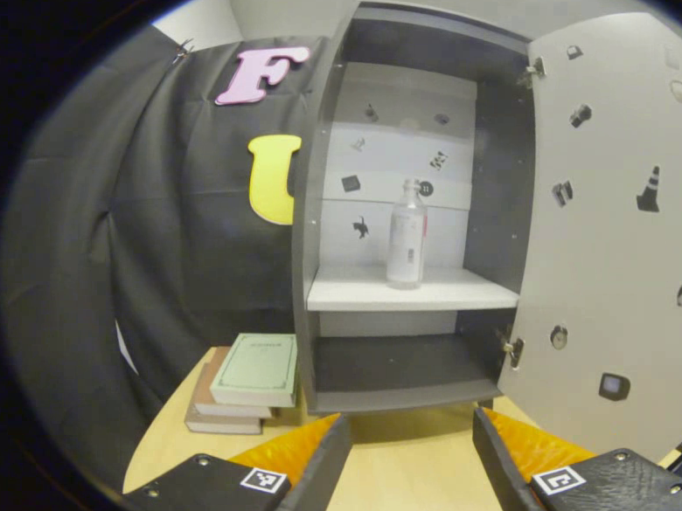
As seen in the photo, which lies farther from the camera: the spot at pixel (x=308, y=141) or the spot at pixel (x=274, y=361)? The spot at pixel (x=274, y=361)
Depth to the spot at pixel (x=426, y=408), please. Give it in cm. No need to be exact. 40 cm
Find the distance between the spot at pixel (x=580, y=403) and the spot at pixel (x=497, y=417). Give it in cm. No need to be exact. 28 cm
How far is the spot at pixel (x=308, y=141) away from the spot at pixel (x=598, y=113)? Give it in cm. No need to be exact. 40 cm
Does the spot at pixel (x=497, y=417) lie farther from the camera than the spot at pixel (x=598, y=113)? No
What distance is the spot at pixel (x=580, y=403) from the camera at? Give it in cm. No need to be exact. 21 cm
